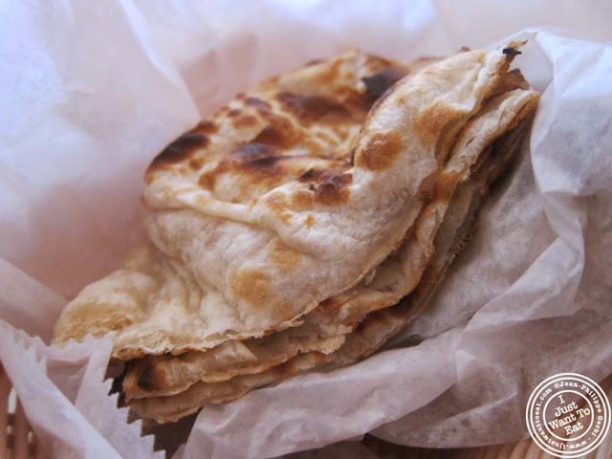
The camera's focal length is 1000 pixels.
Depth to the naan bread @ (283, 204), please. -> 32.1 cm.
